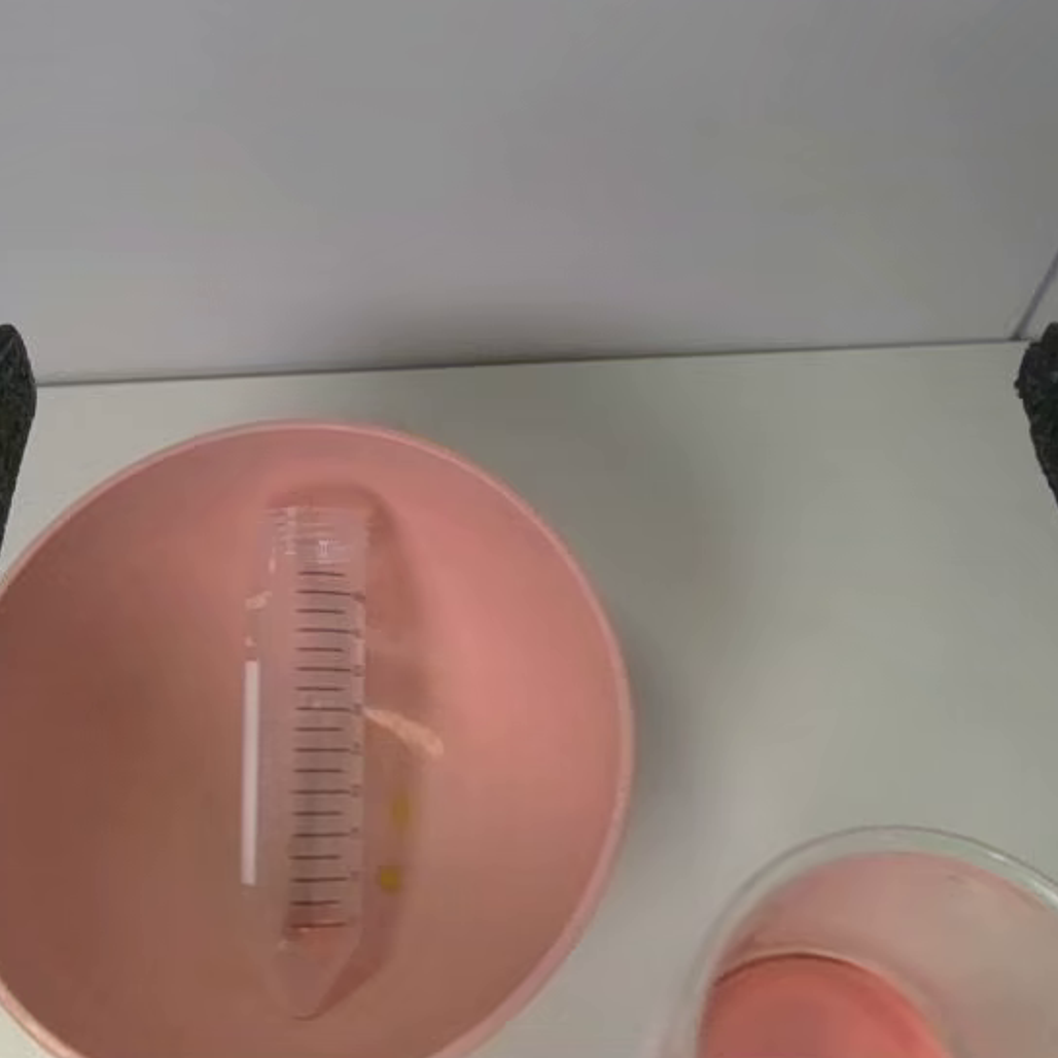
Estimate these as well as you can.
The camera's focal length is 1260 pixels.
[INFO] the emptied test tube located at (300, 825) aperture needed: 28 millimetres.
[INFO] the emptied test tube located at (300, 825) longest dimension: 121 millimetres.
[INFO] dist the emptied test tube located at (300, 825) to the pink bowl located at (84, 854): 54 millimetres.
